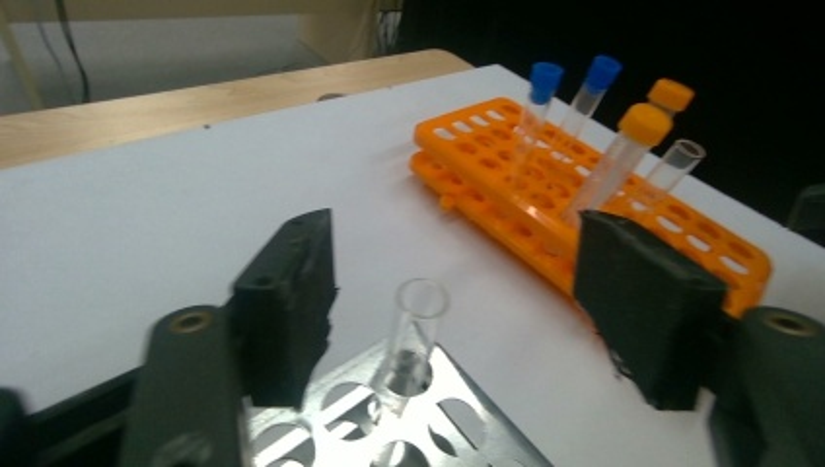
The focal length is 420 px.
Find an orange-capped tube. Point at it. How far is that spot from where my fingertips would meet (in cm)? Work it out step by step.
Where the fingertips would meet: at (449, 241), depth ≈ 11.2 cm
Orange-capped tube: at (645, 123), depth ≈ 20.4 cm
Ahead = object depth − fingertip depth = 20.4 − 11.2 = 9.2 cm
Right of the fingertips ≈ 10.3 cm
Down from the fingertips ≈ -5.5 cm
Total distance = √(ahead² + right² + down²) = √(9.2² + 10.3² + (-5.5)²) = 14.9 cm
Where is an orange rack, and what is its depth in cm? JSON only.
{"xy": [462, 160], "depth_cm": 29.9}
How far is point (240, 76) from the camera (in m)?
1.745
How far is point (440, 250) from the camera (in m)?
0.297
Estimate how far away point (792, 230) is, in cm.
23.3
